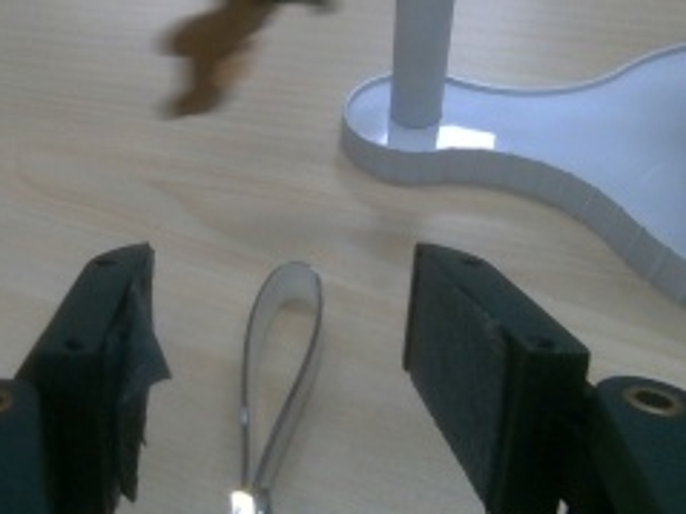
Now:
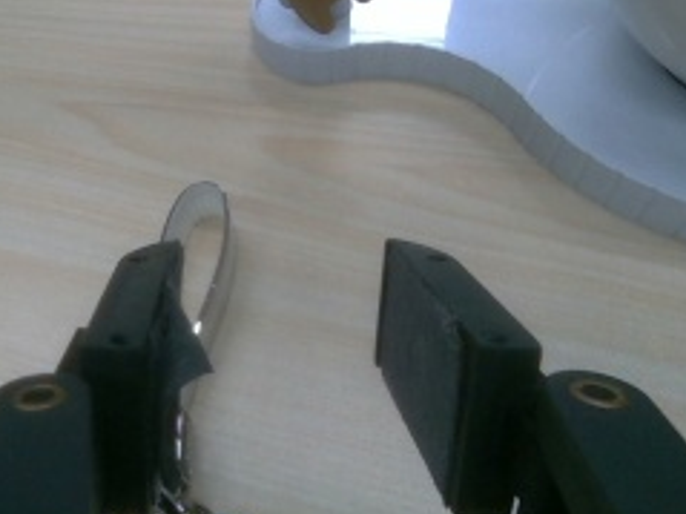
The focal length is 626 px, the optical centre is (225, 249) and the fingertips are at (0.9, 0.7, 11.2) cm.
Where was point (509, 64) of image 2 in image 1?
[604, 176]
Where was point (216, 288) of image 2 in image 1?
[304, 372]
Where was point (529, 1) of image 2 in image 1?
[623, 122]
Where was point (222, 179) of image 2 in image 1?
[311, 264]
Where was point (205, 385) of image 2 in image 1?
[286, 472]
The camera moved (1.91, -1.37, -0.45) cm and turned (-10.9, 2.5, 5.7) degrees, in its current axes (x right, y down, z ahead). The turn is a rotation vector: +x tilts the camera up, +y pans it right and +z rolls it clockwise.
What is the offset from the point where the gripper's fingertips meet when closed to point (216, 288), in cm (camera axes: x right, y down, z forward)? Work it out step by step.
Match in image 1: (304, 372)
Lens distortion: small
Without the rotation = (304, 372) rotated by (10.9, -2.5, -5.7) degrees = (281, 244)
Disparity in x = 281 − 216 = 65 px
Pixels from centre = 281 − 225 = 56 px
Depth = (focal length × move right − pixels from centre × move ahead) / disparity = (626 × 1.91 − 56 × (-0.45)) / 65 = (1195.66 − (-25.2)) / 65 = 1220.86 / 65 = 18.8 cm
Right of the camera = (x − centre x) × depth / focal length = (216 − 225) × 18.8 / 626 = -0.3 cm
Down from the camera = (y − centre y) × depth / focal length = (288 − 249) × 18.8 / 626 = 1.2 cm
Offset = (right, down, depth) − fingertips = (-0.3, 1.2, 18.8) − (0.9, 0.7, 11.2) = (-1.2, 0.5, 7.6) cm
Between the fingers? no
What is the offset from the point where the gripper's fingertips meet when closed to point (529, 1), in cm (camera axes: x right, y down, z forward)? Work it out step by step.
Match in image 1: (623, 122)
Lens distortion: small
Without the rotation = (623, 122) rotated by (10.9, -2.5, -5.7) degrees = (589, -43)
Disparity in x = 589 − 529 = 60 px
Pixels from centre = 589 − 225 = 364 px
Depth = (focal length × move right − pixels from centre × move ahead) / disparity = (626 × 1.91 − 364 × (-0.45)) / 60 = (1195.66 − (-163.8)) / 60 = 1359.46 / 60 = 22.7 cm
Right of the camera = (x − centre x) × depth / focal length = (529 − 225) × 22.7 / 626 = 11.0 cm
Down from the camera = (y − centre y) × depth / focal length = (1 − 249) × 22.7 / 626 = -9.0 cm
Offset = (right, down, depth) − fingertips = (11.0, -9.0, 22.7) − (0.9, 0.7, 11.2) = (10.1, -9.7, 11.5) cm
Between the fingers? no
